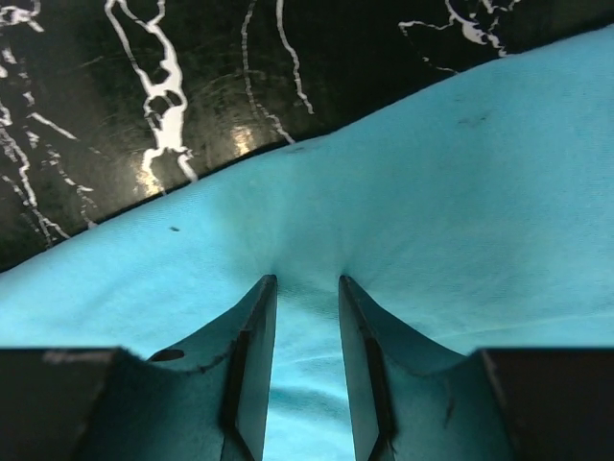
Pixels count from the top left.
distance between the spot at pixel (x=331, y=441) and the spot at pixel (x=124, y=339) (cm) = 12.0
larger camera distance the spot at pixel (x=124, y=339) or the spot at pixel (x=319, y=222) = spot at pixel (x=124, y=339)
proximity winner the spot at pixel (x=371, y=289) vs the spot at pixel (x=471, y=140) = spot at pixel (x=471, y=140)
